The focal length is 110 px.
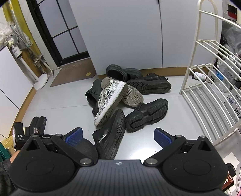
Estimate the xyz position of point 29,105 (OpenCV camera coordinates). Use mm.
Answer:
(-1059, 38, 1002)

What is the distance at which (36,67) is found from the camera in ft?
3.885

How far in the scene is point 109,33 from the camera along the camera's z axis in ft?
1.884

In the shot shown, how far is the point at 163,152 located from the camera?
6.6 cm

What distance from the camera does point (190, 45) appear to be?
0.557 meters

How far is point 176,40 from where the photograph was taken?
0.560 meters

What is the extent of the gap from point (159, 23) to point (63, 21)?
102.3 centimetres

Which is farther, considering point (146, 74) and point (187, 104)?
point (146, 74)

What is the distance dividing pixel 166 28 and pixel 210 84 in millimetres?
547

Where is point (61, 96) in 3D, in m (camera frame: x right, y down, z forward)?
(-0.536, -0.054, 0.935)

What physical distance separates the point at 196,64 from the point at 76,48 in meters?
1.258

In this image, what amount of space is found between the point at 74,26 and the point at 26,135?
115.8cm

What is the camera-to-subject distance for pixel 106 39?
0.607 m

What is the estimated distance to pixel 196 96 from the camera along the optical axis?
640 millimetres

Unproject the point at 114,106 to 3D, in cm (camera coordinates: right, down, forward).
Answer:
(-2.7, 2.1, 61.9)

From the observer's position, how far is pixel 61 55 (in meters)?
1.229

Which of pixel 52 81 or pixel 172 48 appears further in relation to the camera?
pixel 52 81

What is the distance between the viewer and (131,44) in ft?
2.055

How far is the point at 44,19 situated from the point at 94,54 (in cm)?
95.0

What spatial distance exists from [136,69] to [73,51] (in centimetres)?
90.0

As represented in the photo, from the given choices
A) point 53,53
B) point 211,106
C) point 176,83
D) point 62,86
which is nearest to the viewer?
point 211,106

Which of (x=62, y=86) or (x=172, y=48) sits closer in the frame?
(x=172, y=48)

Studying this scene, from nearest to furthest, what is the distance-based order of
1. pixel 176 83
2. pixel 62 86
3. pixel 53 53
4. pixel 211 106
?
pixel 211 106
pixel 176 83
pixel 62 86
pixel 53 53
